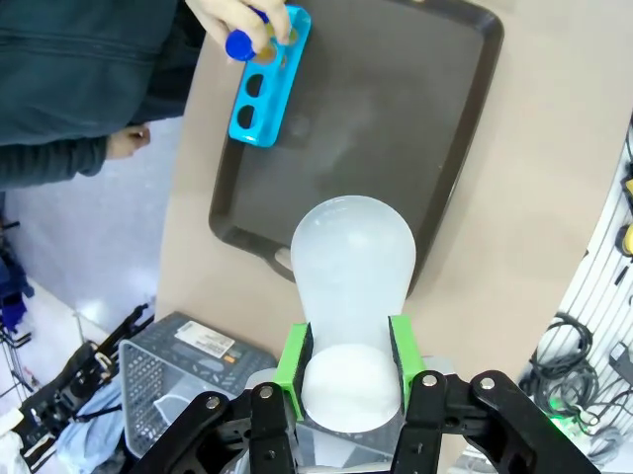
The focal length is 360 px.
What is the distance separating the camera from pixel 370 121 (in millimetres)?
417

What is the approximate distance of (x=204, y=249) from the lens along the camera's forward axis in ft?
1.720

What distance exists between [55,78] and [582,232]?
69.9 centimetres

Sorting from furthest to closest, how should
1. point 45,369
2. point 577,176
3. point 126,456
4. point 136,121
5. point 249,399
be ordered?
point 45,369 > point 126,456 > point 136,121 > point 577,176 > point 249,399

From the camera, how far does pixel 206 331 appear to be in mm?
543

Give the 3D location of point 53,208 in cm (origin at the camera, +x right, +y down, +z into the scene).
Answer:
(-162.2, -20.7, 177.2)

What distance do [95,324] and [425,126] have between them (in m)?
2.277

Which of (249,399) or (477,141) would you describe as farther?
(477,141)

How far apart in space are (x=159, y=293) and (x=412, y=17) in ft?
1.864

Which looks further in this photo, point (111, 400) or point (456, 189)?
point (111, 400)

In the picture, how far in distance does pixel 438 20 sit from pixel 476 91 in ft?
0.333

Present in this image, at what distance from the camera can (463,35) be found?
36.1 centimetres

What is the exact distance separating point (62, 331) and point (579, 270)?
9.254ft

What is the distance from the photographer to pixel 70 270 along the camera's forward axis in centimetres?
186.7

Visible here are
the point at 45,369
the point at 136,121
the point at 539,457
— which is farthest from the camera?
the point at 45,369

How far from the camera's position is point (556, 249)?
1.344ft

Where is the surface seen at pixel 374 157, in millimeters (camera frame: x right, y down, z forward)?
(68, -104, 428)

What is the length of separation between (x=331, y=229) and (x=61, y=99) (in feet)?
1.307

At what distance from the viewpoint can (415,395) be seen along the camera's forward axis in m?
0.099

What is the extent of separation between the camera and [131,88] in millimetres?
433

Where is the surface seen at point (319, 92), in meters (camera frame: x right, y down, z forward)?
(0.001, -0.186, 0.419)

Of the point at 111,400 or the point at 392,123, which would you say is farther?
the point at 111,400

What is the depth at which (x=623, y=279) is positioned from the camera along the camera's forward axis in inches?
20.03
